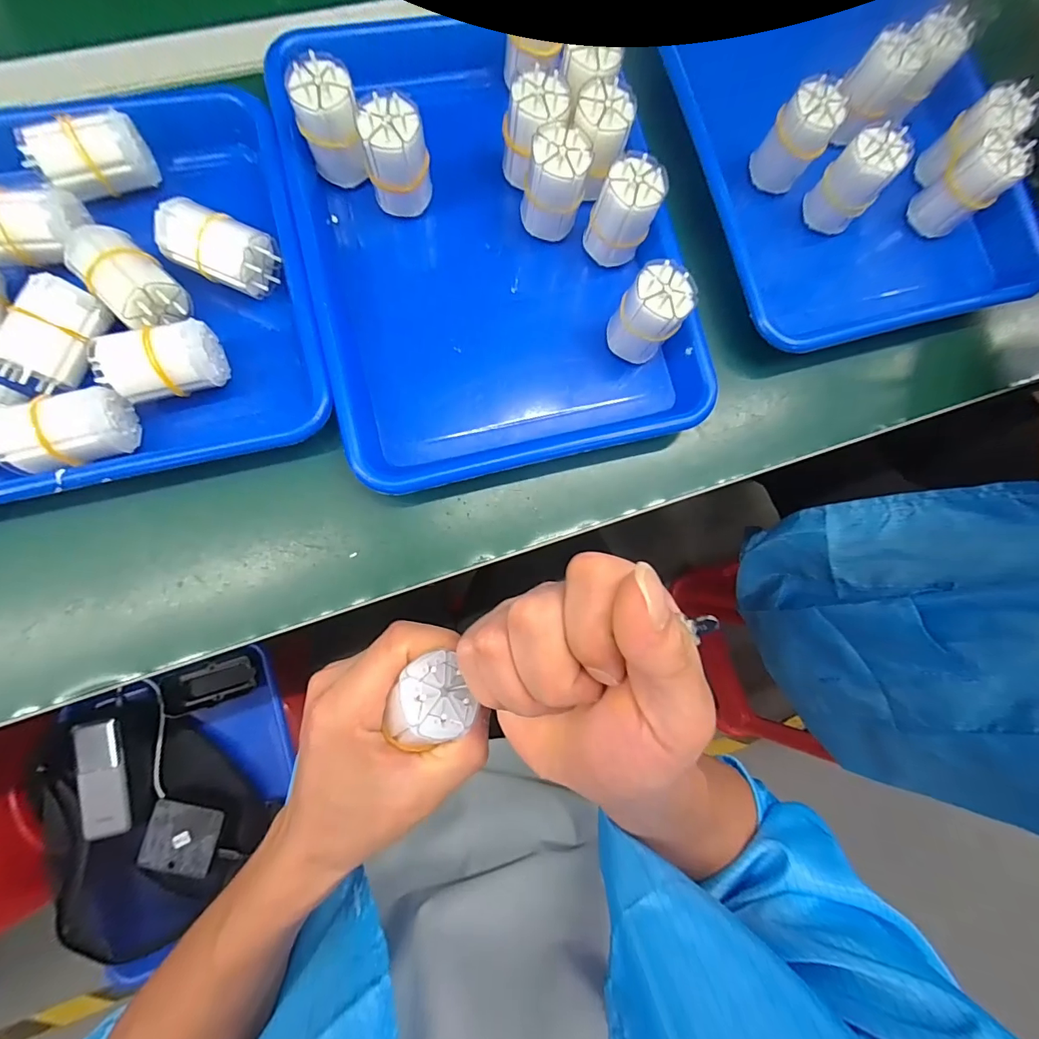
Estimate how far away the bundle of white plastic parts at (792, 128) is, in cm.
33.0
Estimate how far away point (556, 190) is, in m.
0.290
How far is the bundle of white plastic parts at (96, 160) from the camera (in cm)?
29.0
